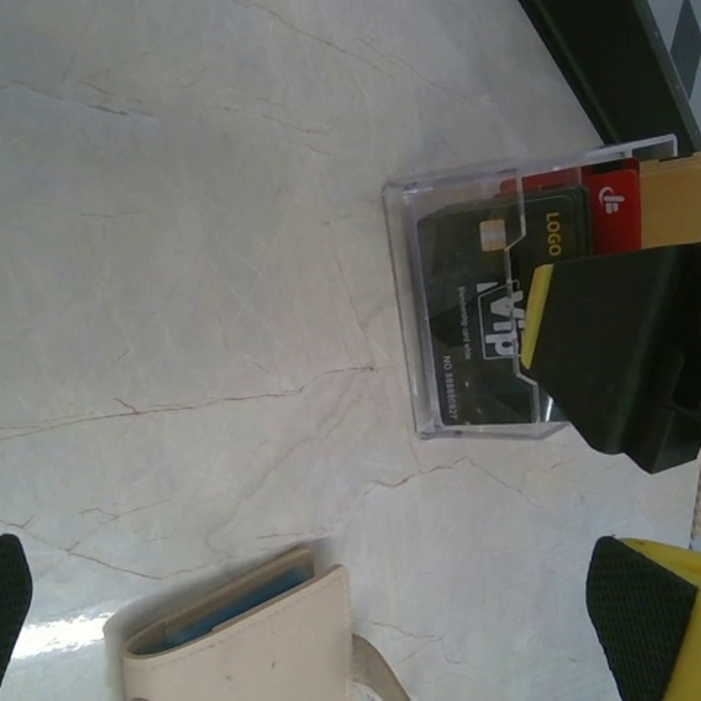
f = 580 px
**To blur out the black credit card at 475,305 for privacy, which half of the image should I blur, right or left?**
right

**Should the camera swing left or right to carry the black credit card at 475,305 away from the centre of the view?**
left

